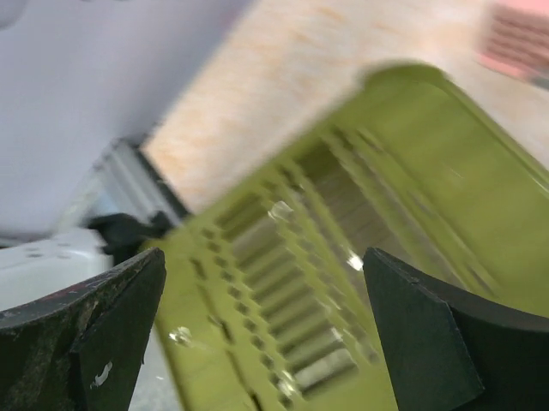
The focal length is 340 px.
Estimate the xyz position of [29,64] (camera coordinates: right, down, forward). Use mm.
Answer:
(-373, -220, 507)

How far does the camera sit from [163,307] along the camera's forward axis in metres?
0.327

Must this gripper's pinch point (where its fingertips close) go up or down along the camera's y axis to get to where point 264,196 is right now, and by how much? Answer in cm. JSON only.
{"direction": "up", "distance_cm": 3.1}

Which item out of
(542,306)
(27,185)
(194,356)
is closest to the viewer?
(542,306)

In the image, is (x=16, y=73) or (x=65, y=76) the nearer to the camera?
(x=16, y=73)

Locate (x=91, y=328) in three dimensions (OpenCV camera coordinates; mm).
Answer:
(-48, 31, 86)

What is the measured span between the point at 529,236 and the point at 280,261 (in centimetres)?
17.6

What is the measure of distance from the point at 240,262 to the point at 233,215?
4.4cm

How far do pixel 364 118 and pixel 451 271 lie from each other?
137mm

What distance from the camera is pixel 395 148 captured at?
0.862 feet

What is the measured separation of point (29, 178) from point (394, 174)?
2.164 feet

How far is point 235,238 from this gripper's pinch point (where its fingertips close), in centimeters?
16.2

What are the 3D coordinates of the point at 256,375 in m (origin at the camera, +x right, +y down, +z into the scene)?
(-0.014, 0.135, 0.270)

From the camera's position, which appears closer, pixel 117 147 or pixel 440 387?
pixel 440 387

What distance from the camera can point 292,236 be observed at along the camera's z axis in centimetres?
28.3

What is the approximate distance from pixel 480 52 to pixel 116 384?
479 millimetres

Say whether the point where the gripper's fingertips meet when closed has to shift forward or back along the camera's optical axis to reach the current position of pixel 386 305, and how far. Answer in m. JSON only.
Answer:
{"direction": "back", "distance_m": 0.026}

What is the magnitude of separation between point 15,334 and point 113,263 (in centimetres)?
35.7

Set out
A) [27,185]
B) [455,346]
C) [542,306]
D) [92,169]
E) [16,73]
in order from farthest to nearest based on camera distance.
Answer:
1. [92,169]
2. [27,185]
3. [16,73]
4. [542,306]
5. [455,346]

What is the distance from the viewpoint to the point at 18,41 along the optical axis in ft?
1.576

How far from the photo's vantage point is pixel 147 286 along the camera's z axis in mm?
126

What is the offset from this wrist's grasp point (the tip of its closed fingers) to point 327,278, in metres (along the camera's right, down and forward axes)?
(0.045, 0.035, 0.113)

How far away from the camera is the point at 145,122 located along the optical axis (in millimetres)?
675

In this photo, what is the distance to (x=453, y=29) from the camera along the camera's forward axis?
416 mm

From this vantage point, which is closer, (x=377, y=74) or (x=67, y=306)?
(x=67, y=306)

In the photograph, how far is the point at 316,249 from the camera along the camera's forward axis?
272mm

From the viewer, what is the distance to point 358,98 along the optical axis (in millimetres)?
286
